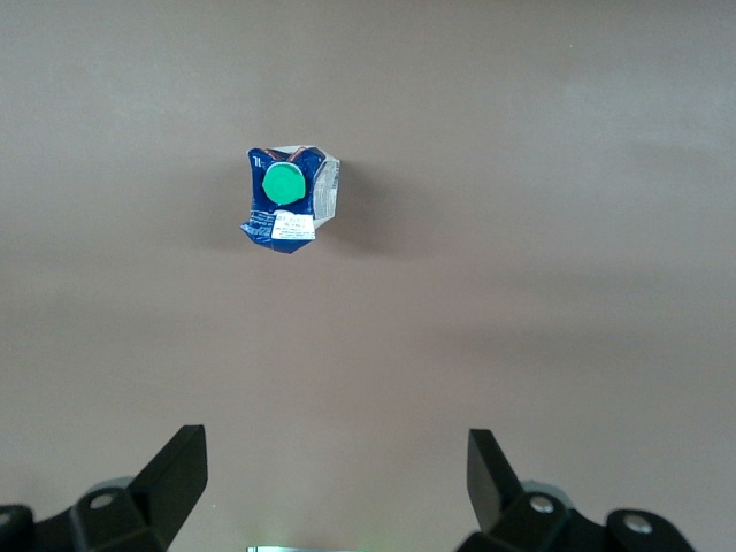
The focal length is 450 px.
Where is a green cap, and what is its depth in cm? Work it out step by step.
Location: (284, 184)
Endpoints: (262, 183), (305, 183)
Span in pixels = 305 - 262 = 43 px
Physical span ≈ 3.5 cm
Depth = focal length · physical span / span in pixels = 450 · 3.5 / 43 = 36.6 cm
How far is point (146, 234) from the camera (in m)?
0.56
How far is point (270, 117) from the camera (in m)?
0.53
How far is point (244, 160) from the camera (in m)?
0.54
